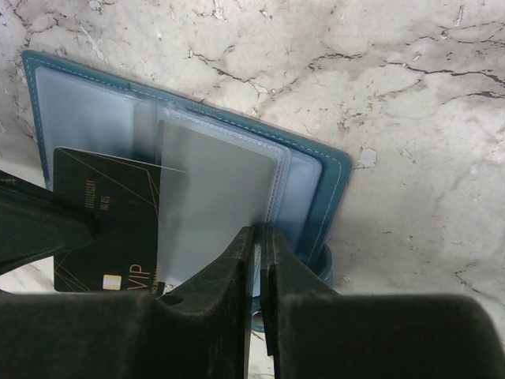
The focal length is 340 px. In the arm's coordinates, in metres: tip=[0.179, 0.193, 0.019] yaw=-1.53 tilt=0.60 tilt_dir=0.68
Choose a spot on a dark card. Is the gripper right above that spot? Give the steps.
Dark card: at (110, 185)
Going straight down, the gripper lands at: (269, 223)
Error right in the image ~ -0.064 m
Error up in the image ~ 0.020 m
Image right, in the arm's axes = (cos(yaw), sin(yaw)) = (cos(-1.53), sin(-1.53)) = (0.041, -0.999)
Image up, in the arm's axes = (-sin(yaw), cos(yaw)) = (0.999, 0.041)
Move = error right * image right + error up * image up = -0.064 * (0.041, -0.999) + 0.020 * (0.999, 0.041) = (0.017, 0.065) m
Target = tip + move = (0.179, 0.193) + (0.017, 0.065) = (0.196, 0.258) m
Length of the move = sqrt(0.017**2 + 0.065**2) = 0.067 m
Lined up (within 0.02 m)? 0.067 >= 0.02, so no
